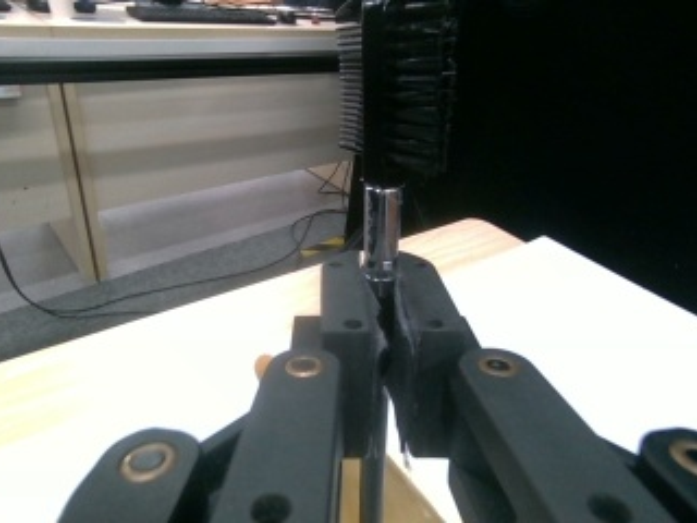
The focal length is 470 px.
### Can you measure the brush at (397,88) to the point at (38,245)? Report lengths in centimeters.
163.6 cm

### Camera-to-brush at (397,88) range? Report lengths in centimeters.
8.1 cm

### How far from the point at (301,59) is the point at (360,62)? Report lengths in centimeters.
109.2 cm

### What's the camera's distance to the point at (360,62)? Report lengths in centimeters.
8.3 cm

